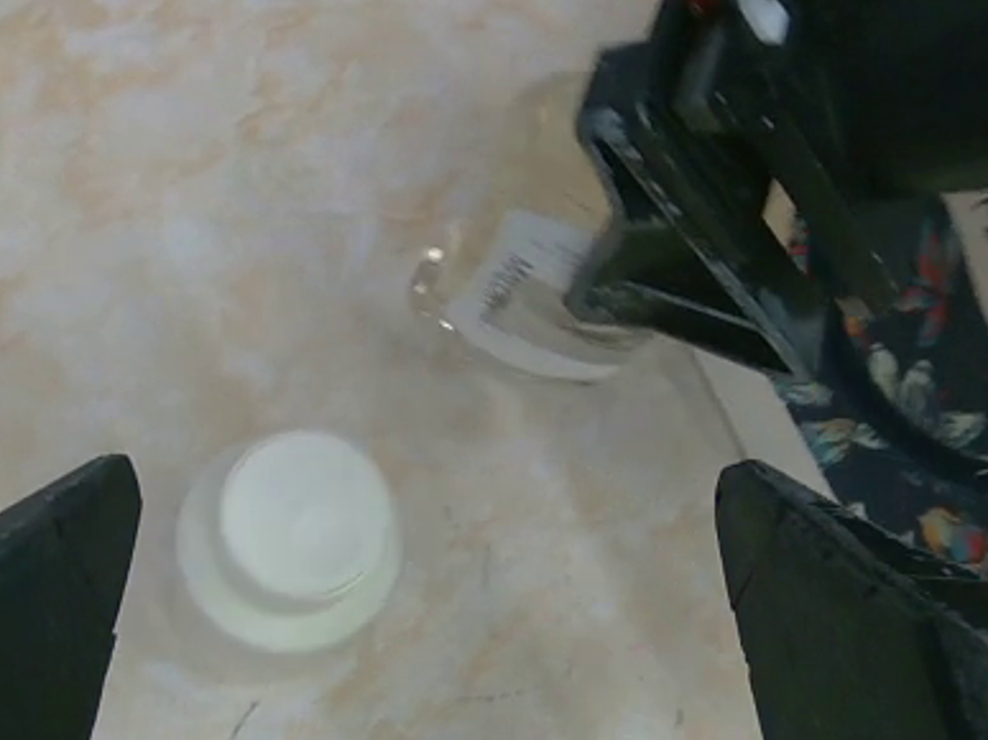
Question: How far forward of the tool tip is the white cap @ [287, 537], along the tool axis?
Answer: about 5.3 cm

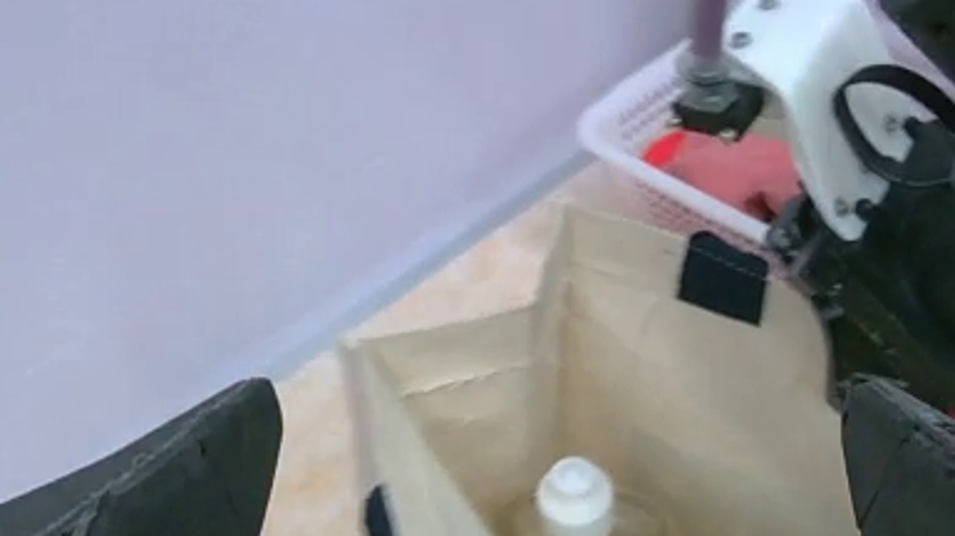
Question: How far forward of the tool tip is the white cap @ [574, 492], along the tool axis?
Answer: about 9.9 cm

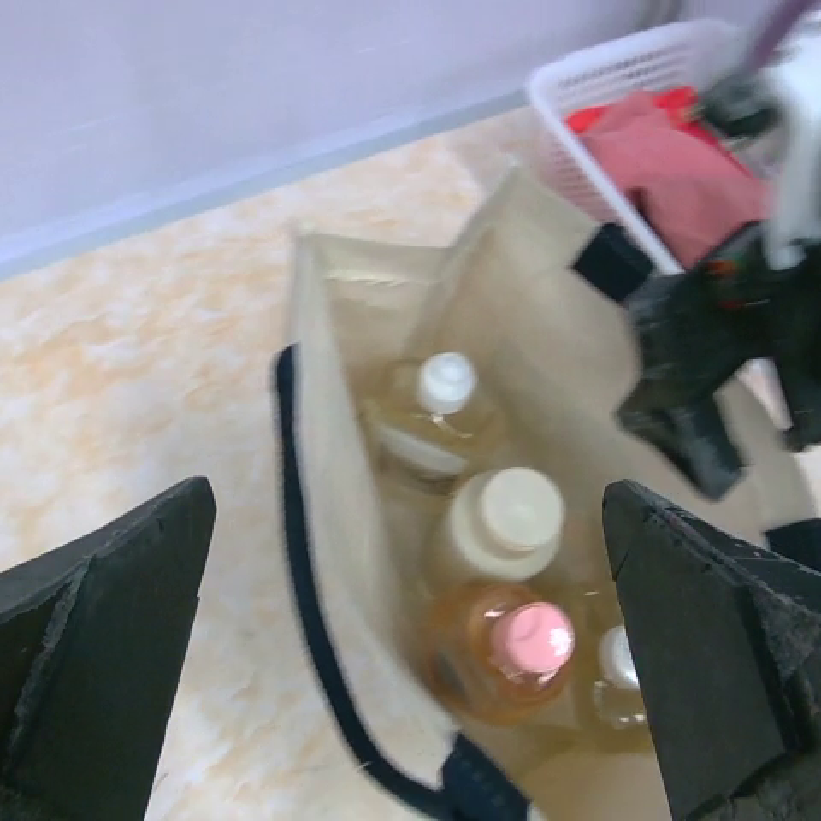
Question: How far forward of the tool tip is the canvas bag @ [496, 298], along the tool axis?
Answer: about 23.9 cm

